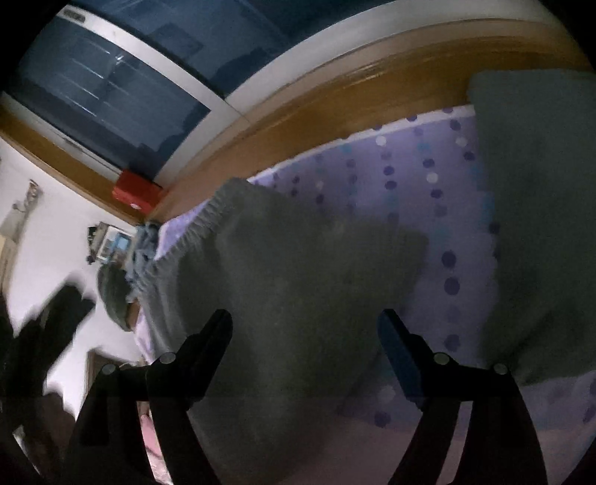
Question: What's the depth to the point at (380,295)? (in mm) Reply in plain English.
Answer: I'd estimate 175 mm.

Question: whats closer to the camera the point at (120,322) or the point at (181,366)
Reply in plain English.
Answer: Going with the point at (181,366).

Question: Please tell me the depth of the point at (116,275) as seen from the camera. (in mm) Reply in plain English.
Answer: Close to 852 mm.

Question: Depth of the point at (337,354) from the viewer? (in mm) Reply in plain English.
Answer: I'd say 168 mm.

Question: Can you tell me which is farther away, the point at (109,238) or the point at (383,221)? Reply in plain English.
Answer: I'd go with the point at (109,238).

